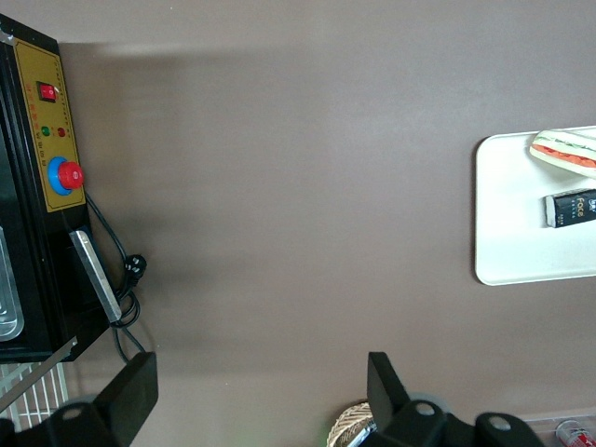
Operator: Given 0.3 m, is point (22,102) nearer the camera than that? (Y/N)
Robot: N.
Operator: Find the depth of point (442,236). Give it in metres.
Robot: 0.615
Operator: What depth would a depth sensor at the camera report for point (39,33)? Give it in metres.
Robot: 0.490
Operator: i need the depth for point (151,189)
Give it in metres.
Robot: 0.588
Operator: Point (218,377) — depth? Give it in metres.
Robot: 0.662
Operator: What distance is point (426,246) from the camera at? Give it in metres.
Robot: 0.618
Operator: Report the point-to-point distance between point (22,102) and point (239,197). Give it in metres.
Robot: 0.305
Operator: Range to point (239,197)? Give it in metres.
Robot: 0.595
